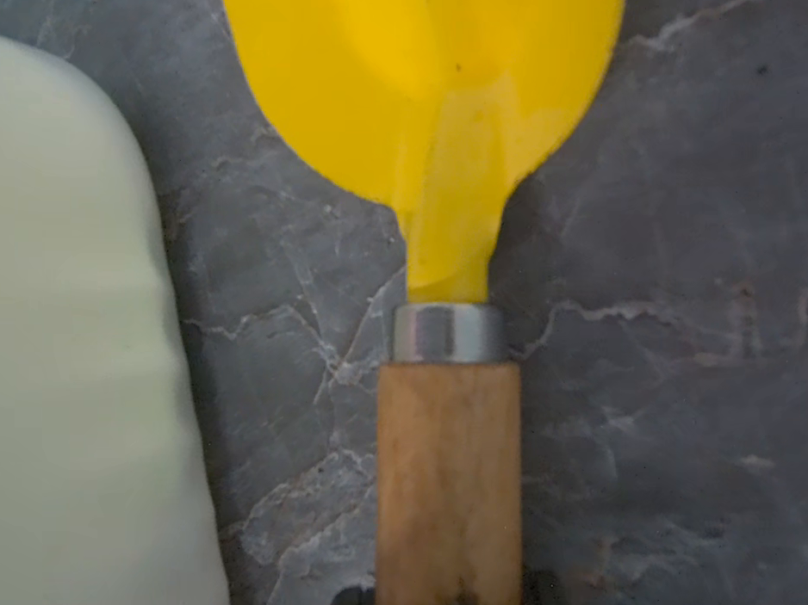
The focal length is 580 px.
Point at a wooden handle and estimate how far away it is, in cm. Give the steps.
Location: (447, 422)
Opposite edges: (375, 598), (519, 599)
Span in pixels = sqrt((519 - 375)**2 + (599 - 598)**2) = 144 px
Actual span ~ 1.9 cm
Distance = focal length * actual span / span in pixels = 580 * 1.9 / 144 = 7.7 cm
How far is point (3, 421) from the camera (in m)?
0.093
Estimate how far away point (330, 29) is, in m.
0.090
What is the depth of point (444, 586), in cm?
7.4
